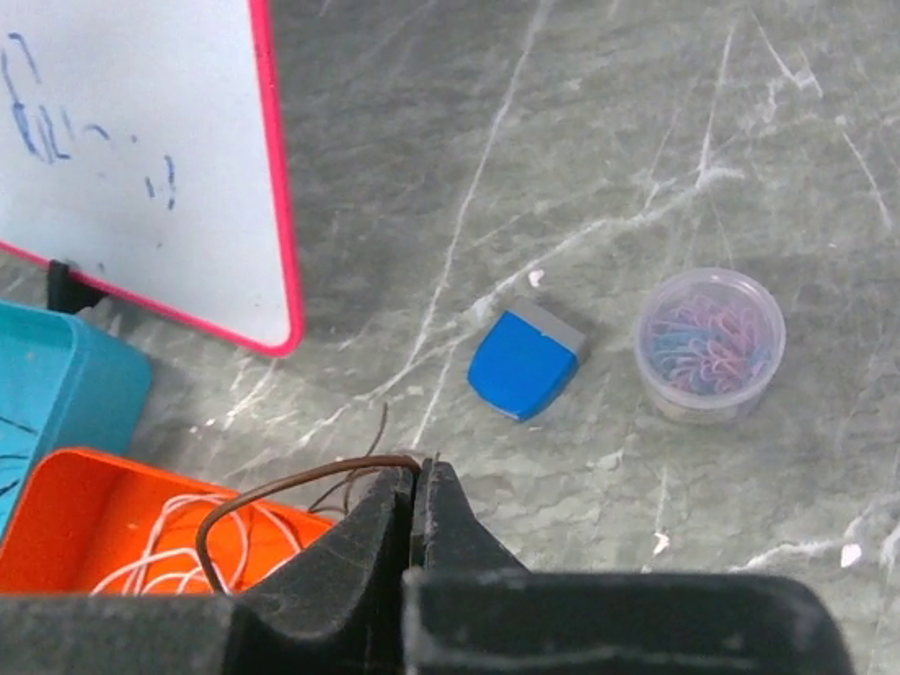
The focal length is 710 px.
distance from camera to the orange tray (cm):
38.4
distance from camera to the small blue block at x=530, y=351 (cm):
34.0
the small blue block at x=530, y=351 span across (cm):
4.5
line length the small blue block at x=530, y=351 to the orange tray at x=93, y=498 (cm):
24.9
